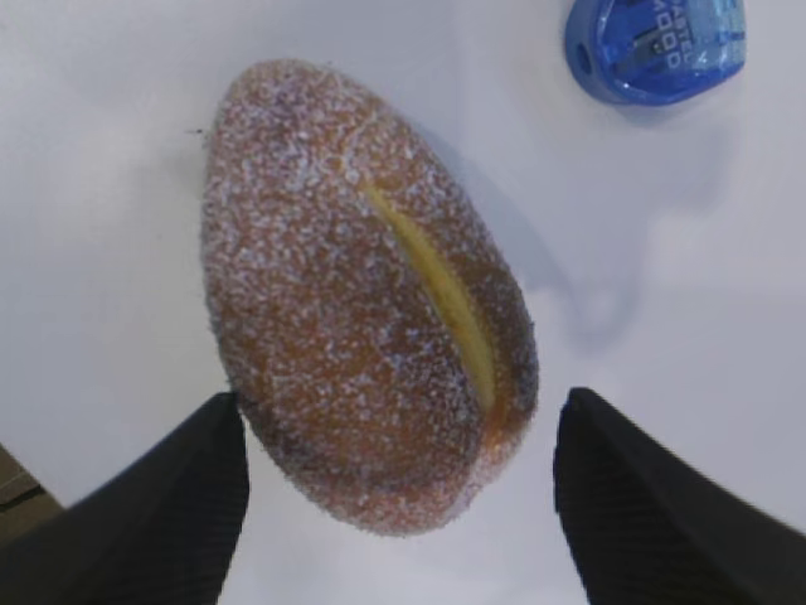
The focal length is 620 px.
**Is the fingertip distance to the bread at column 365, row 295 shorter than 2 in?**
yes

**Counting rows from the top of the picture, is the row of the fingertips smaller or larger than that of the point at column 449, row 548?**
smaller

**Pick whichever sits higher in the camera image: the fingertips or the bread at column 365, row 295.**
the bread at column 365, row 295

